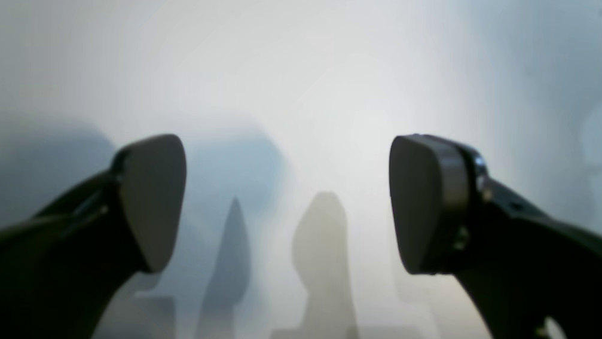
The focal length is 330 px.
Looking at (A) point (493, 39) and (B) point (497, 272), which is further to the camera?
(A) point (493, 39)

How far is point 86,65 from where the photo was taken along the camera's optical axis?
18.1 cm

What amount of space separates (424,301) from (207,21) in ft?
0.618

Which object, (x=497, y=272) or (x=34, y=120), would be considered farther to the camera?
(x=34, y=120)

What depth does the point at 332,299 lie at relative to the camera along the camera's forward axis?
16.0 cm

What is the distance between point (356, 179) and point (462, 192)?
10.2 centimetres

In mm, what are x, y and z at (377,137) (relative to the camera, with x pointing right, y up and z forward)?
(40, 17, 173)

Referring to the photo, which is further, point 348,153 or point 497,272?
point 348,153

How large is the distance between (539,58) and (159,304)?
23.9 centimetres

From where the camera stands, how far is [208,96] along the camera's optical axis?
0.177 metres

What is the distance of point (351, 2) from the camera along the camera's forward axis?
0.608 ft

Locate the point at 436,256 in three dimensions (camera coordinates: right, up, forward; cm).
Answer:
(3.1, -2.0, 7.6)

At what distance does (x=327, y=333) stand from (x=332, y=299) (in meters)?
0.016

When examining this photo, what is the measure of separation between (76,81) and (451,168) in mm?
199

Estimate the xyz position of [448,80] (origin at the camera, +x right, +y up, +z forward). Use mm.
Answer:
(80, 48, 178)

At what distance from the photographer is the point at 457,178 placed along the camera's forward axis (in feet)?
0.224

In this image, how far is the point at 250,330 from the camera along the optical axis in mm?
158

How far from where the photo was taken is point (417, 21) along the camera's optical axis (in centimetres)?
18.3

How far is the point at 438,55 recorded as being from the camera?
180 mm

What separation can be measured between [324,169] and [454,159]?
10.3cm

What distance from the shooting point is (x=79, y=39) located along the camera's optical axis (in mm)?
183
